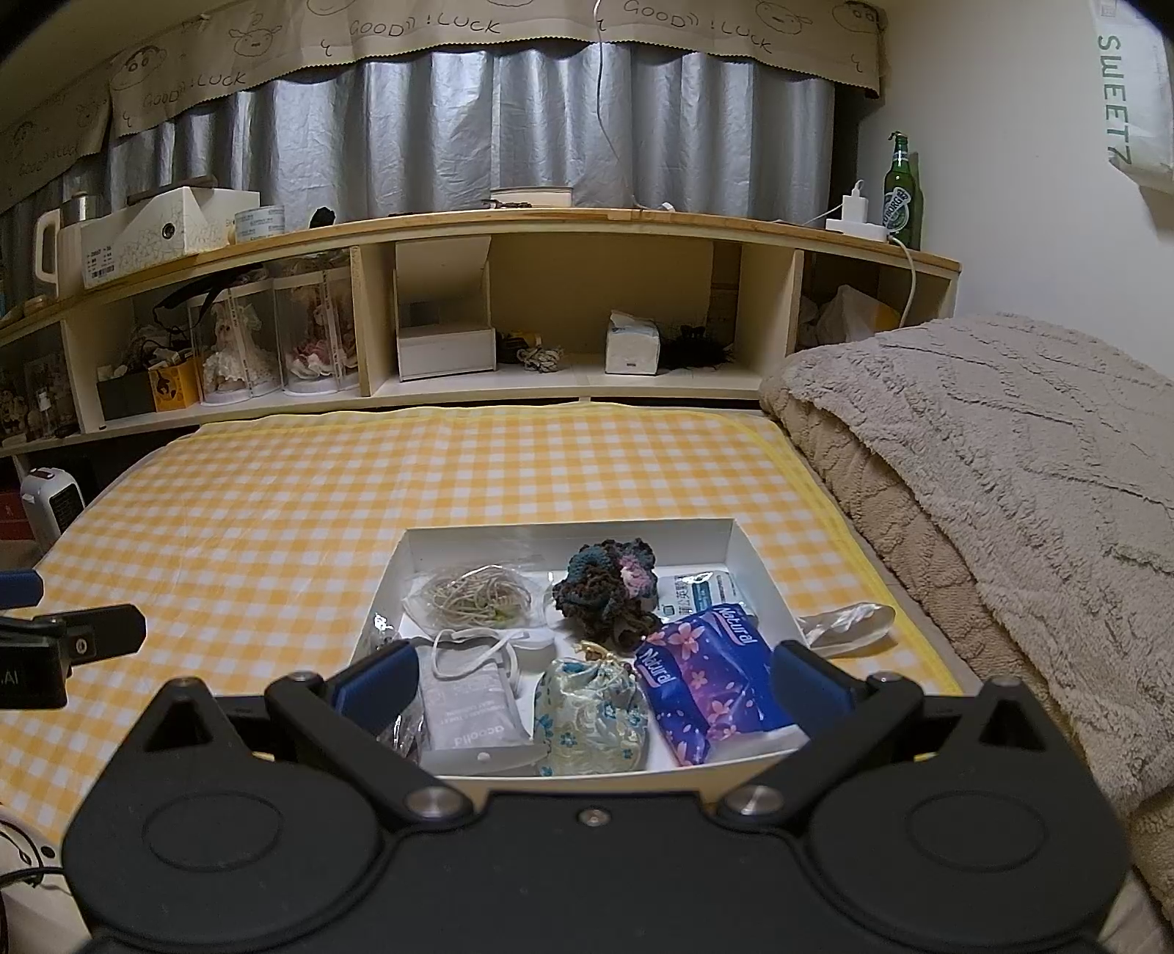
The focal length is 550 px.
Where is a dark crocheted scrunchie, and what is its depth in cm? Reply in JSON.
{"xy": [604, 591], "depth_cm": 41.1}
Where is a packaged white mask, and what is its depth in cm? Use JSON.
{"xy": [477, 705], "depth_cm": 33.9}
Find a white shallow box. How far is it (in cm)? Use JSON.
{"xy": [755, 562], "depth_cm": 45.8}
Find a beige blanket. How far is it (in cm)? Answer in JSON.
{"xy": [990, 478], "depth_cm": 41.4}
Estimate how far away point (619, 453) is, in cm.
71.2
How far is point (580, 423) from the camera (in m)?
0.780
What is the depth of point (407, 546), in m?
0.486
